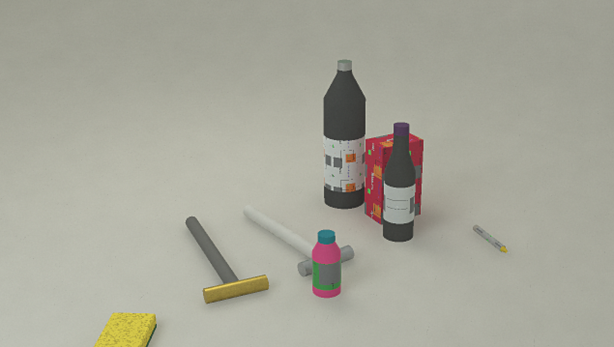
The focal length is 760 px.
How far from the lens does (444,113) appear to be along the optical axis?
7.290ft

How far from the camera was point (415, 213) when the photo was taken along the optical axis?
158.3 cm

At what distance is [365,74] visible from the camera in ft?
8.652

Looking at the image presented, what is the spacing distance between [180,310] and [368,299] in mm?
317

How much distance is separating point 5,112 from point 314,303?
4.705 feet

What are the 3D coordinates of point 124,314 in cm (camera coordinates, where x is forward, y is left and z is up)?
(121.2, 29.1, -22.5)

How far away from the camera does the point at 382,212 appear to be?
153.9 cm

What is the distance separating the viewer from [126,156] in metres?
1.940

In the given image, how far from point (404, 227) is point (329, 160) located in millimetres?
233

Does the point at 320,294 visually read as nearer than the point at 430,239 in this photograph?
Yes

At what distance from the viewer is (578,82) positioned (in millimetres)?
2505

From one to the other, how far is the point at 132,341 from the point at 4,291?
33.1 cm

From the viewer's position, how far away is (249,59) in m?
2.870

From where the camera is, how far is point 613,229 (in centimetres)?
151.3

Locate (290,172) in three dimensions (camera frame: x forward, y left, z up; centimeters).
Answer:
(181.9, 3.9, 0.2)

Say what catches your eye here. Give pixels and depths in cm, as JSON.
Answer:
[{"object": "marker", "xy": [490, 239], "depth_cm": 145.9}, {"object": "bottle", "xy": [399, 188], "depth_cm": 143.5}]
